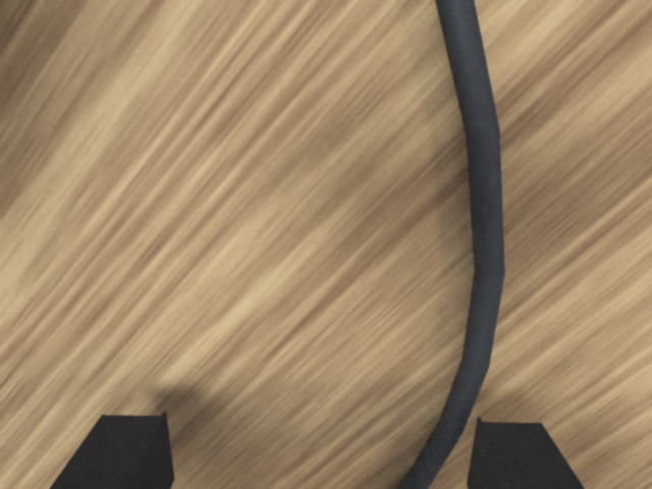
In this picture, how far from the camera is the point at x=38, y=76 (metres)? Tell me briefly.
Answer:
The distance between the lens and the point at x=38, y=76 is 0.084 m.
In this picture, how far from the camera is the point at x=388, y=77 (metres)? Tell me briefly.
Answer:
The distance between the lens and the point at x=388, y=77 is 0.084 m.
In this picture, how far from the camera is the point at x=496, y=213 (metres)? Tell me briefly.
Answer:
The distance between the lens and the point at x=496, y=213 is 0.087 m.
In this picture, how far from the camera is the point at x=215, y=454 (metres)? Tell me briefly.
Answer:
The distance between the lens and the point at x=215, y=454 is 0.114 m.
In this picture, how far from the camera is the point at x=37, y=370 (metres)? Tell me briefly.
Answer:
The distance between the lens and the point at x=37, y=370 is 0.106 m.
